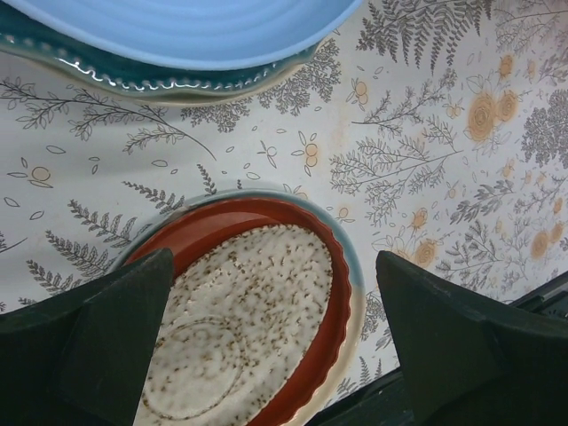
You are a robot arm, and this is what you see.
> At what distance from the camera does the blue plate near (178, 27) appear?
Around 13.1 centimeters.
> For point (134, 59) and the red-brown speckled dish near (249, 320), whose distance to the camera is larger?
The red-brown speckled dish near (249, 320).
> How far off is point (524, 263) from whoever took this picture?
Around 43.2 centimeters.
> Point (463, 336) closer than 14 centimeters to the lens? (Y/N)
Y.
